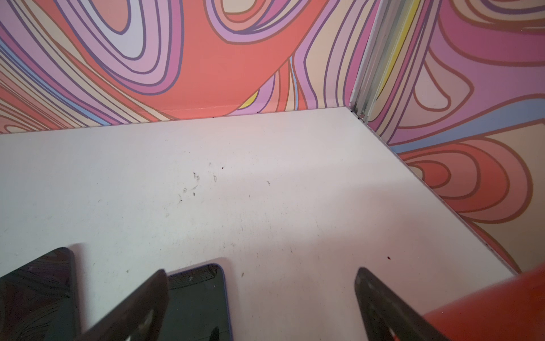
To bring the tool in line with the phone at (197, 301), nudge it left.
In the gripper's forward direction, the gap from the tips to the phone at (197, 301) measures 0.032 m.
